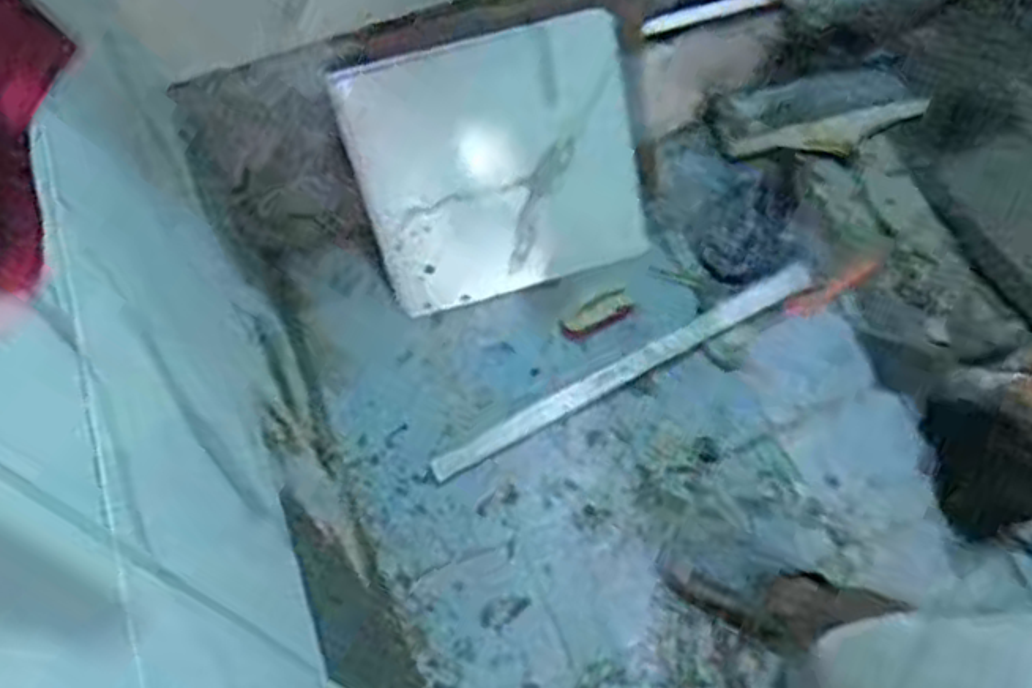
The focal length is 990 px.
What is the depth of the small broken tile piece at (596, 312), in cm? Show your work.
Edge pixels: (560, 332), (630, 298)
Real size: about 12.3 cm
Size in the image = sqrt((630 - 560)^2 + (332 - 298)^2) = 78 px
Depth = focal length * real size / size in the image = 990 * 12.3 / 78 = 156.1 cm
